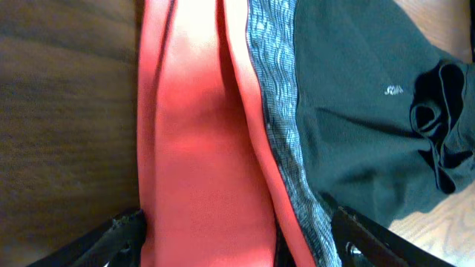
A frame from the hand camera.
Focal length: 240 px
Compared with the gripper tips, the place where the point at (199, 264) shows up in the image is lower.
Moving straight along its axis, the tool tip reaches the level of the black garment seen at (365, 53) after 0.117 m.
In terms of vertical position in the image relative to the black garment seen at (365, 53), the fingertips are further down.
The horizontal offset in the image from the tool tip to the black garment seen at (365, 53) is 0.095 m right.
